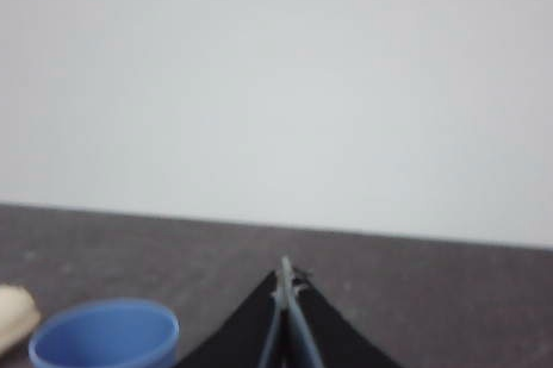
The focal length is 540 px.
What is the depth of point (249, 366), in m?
0.086
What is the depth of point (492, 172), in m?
0.721
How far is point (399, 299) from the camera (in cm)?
58.5
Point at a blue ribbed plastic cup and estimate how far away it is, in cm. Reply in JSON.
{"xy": [113, 342], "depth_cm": 36.4}
